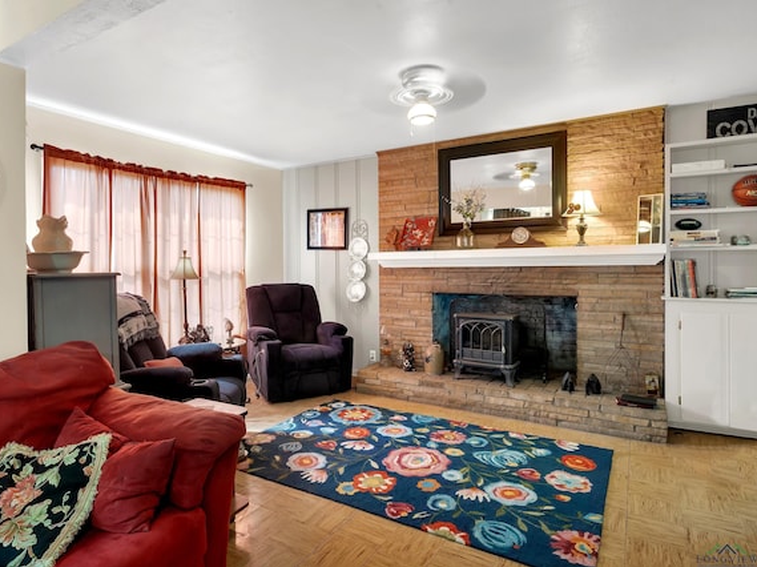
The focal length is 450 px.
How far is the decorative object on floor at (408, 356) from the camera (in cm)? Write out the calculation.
Edges: (407, 341), (408, 371)
Actual span ~ 30.9 cm
Span in the image = sqrt((408 - 407)**2 + (371 - 341)**2) = 30 px
Distance from the camera = focal length * actual span / span in the image = 450 * 30.9 / 30 = 463.5 cm
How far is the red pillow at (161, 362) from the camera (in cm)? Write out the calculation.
Edges: (143, 362), (182, 362)
Actual span ~ 27.9 cm
Span in the image = 182 - 143 = 39 px
Distance from the camera = focal length * actual span / span in the image = 450 * 27.9 / 39 = 321.9 cm
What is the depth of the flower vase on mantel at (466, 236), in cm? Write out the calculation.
Edges: (467, 220), (466, 248)
Actual span ~ 27.0 cm
Span in the image = sqrt((467 - 466)**2 + (248 - 220)**2) = 28 px
Distance from the camera = focal length * actual span / span in the image = 450 * 27.0 / 28 = 433.9 cm
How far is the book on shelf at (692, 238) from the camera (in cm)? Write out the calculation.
Edges: (669, 238), (720, 236)
Actual span ~ 38.3 cm
Span in the image = sqrt((720 - 669)**2 + (238 - 236)**2) = 51 px
Distance from the camera = focal length * actual span / span in the image = 450 * 38.3 / 51 = 337.9 cm
